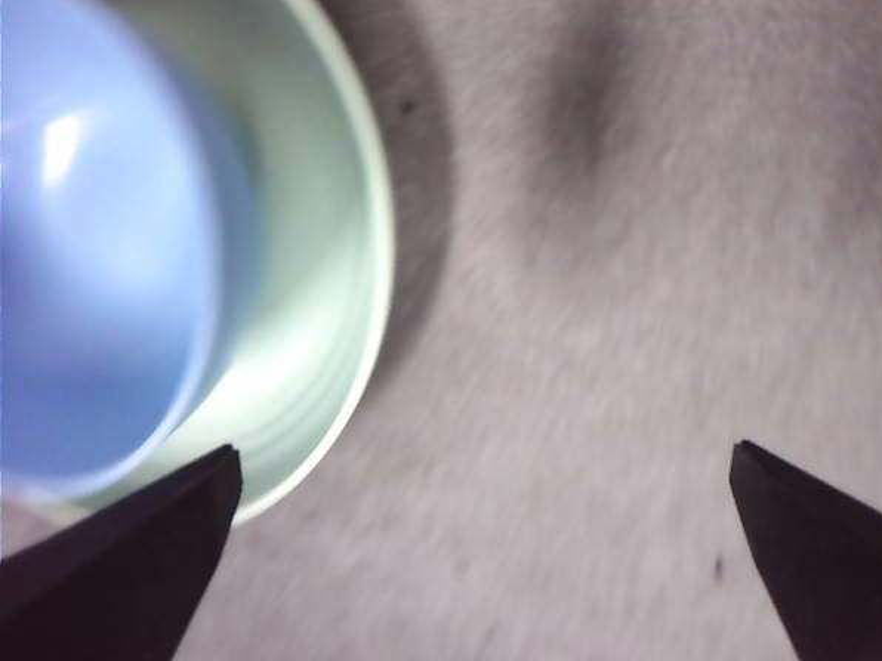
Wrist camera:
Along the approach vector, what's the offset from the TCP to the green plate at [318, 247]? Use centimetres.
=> 10.5 centimetres
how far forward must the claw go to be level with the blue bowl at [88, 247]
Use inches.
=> 4.8 inches
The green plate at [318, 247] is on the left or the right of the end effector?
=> left
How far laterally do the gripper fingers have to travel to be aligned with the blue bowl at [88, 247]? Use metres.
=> 0.140 metres to the left
